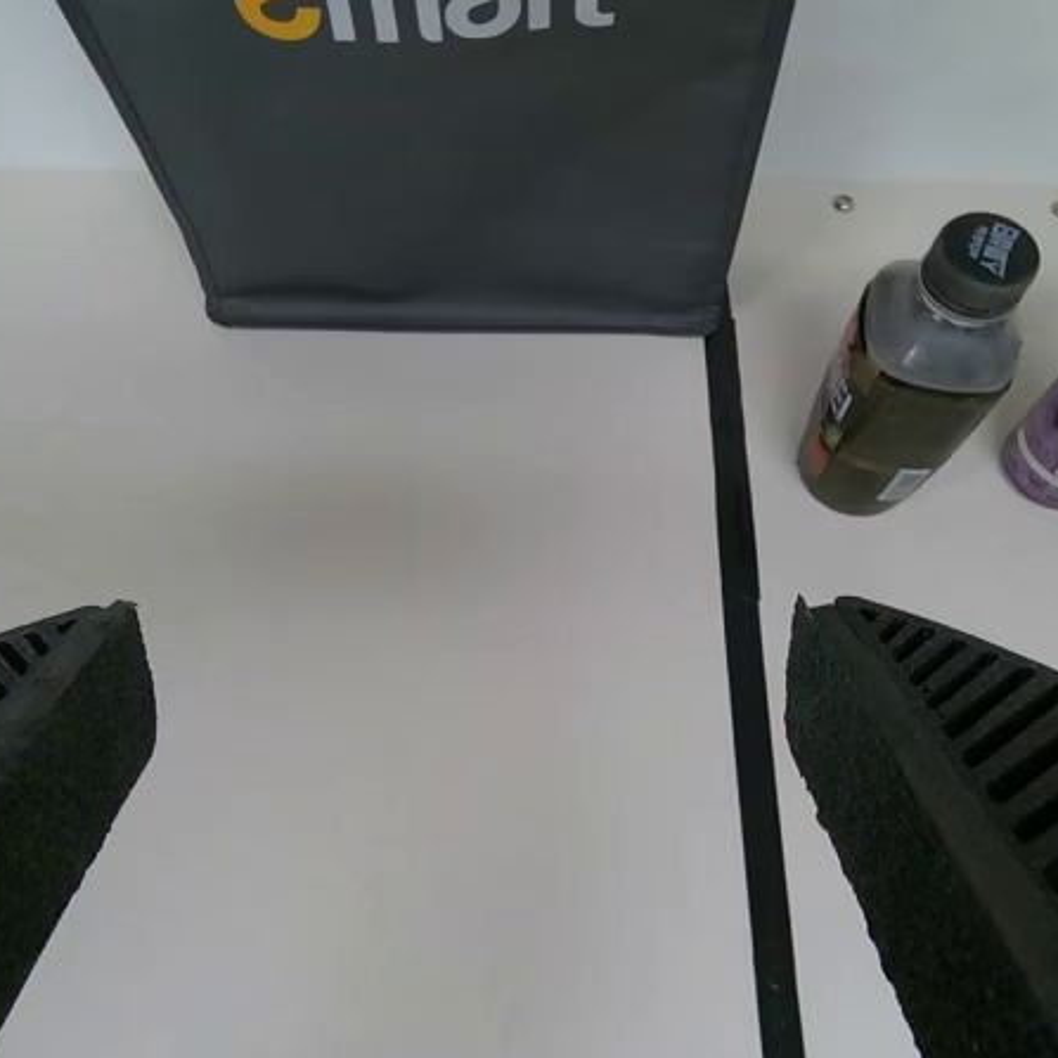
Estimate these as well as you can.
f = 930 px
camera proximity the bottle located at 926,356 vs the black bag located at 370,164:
bottle
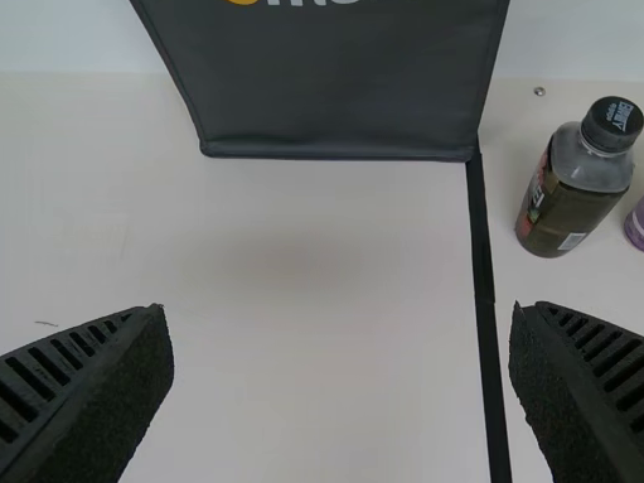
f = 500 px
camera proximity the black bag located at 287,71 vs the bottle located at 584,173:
bottle
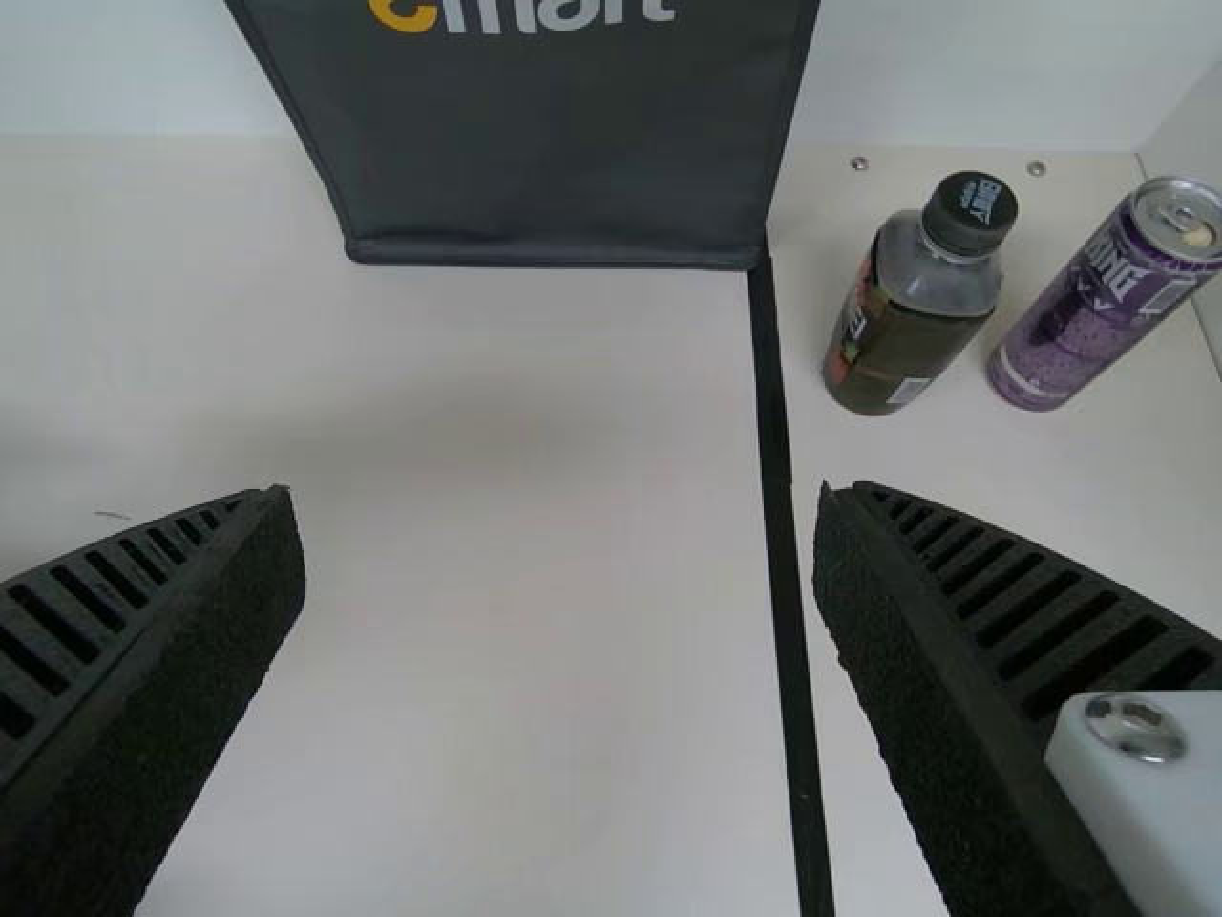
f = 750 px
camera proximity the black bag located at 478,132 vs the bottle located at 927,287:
bottle
